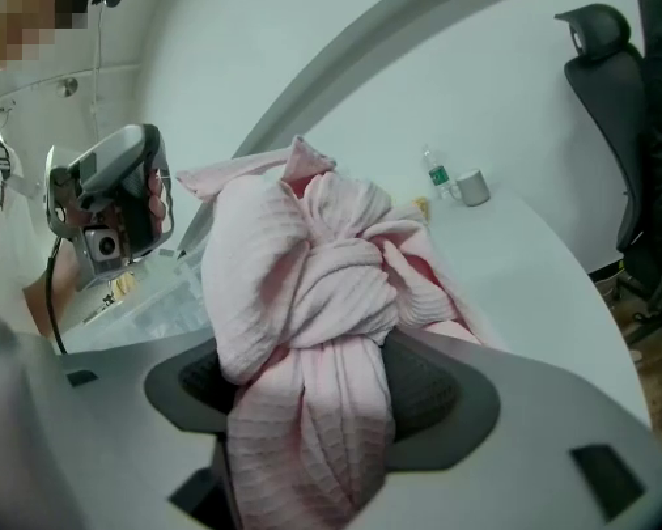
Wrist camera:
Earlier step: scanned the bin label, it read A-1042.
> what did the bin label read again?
The bin label read A-1042.
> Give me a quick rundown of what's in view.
A bundled pink ribbed fabric is held at the gripper over a white table, with a plastic bottle and a mug behind it. On the left a hand is holding another gray device with a camera-like lens and a cable. There's a black office chair off to the right.
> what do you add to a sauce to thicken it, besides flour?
a cornstarch slurry
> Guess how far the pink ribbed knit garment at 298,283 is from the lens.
7.0 cm
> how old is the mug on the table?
can't tell from a photo
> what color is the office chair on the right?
black
